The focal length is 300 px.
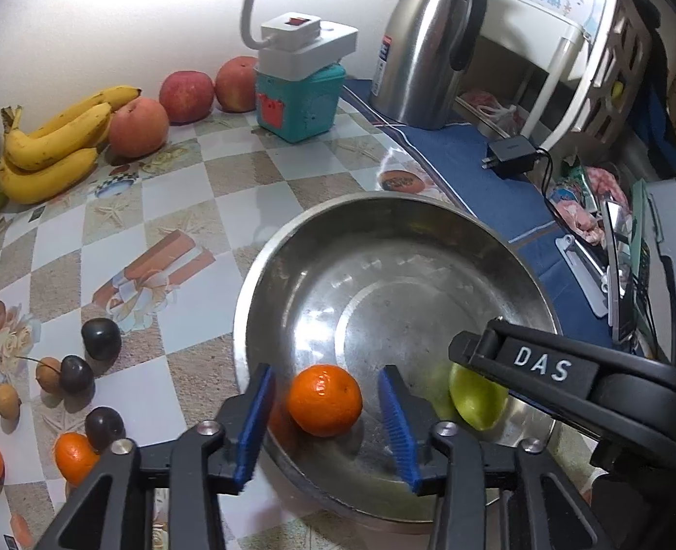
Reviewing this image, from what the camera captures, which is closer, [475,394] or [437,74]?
[475,394]

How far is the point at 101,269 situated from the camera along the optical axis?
18.3 cm

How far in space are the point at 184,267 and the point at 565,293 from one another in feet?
1.197

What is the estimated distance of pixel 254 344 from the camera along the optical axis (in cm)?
15.2

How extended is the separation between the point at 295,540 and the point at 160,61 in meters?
0.523

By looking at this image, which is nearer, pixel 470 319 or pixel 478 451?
pixel 478 451

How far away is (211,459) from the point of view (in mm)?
60

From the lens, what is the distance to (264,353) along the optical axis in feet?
0.518

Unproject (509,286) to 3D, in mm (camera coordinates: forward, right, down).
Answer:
(221, 144, 8)

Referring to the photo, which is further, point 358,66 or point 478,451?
point 358,66

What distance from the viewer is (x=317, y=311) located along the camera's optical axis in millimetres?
198

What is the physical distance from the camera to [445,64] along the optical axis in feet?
1.002

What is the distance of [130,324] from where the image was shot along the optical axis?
16.8 centimetres

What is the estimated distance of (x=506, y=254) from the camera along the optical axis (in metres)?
0.221

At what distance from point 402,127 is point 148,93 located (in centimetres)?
36.2

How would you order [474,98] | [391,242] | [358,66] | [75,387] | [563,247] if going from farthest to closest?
[474,98] → [358,66] → [563,247] → [391,242] → [75,387]

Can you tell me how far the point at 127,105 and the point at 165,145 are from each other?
0.072 m

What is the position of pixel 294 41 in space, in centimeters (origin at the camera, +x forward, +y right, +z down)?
(19.2, -3.3, -19.6)

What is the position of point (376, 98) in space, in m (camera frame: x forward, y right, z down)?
(0.380, 0.059, -0.258)

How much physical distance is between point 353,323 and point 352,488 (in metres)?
0.106

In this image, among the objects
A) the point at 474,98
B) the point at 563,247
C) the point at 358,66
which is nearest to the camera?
the point at 563,247

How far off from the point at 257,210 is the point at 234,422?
0.190m

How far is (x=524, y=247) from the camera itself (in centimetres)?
27.8
